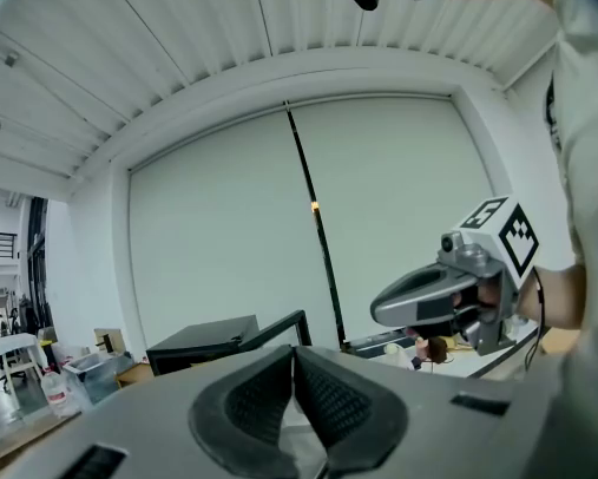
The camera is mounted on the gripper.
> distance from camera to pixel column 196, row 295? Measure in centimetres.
125.0 cm
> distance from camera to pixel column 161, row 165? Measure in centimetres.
143.0 cm
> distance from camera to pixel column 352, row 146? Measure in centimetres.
133.9 cm
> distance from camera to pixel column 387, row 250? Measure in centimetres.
122.6 cm
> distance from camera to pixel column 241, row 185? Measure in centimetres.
133.8 cm
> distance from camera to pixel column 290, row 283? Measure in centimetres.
123.3 cm
